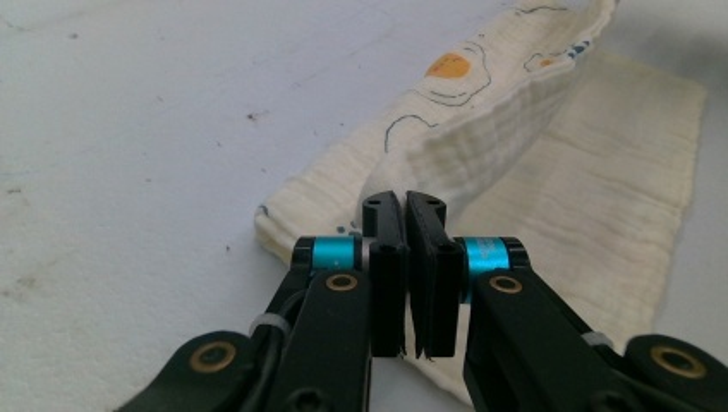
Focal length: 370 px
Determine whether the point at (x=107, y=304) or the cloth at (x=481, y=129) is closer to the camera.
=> Pretty sure it's the point at (x=107, y=304).
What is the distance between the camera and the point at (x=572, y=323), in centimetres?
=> It's 6.4 cm away.
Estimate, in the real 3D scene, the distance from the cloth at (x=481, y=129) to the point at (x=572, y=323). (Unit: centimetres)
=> Roughly 12.7 cm.
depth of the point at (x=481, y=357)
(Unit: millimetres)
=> 70 mm from the camera.
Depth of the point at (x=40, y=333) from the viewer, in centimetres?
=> The depth is 13.3 cm.
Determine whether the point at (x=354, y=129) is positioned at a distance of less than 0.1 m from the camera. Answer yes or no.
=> No
